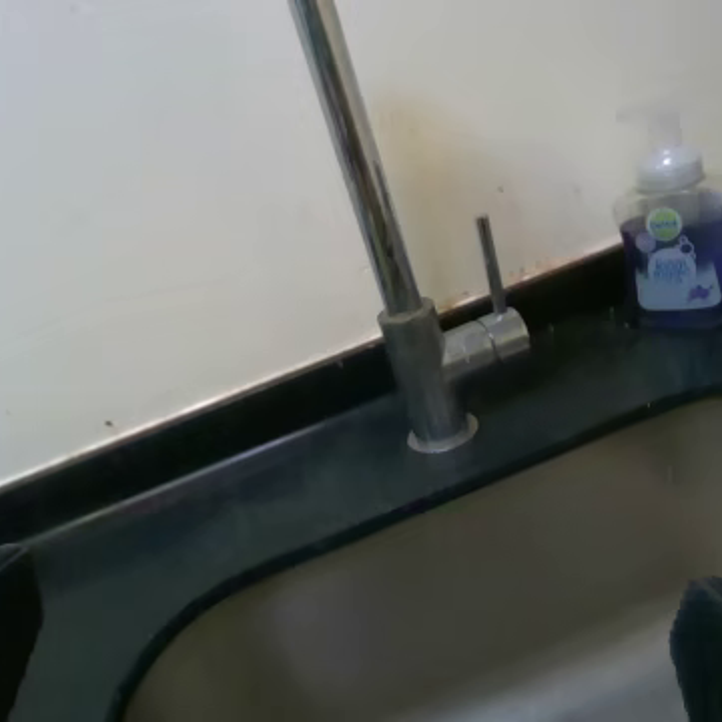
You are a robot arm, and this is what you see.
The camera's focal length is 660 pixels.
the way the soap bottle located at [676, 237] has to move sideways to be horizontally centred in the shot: left.
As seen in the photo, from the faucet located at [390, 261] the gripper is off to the left.
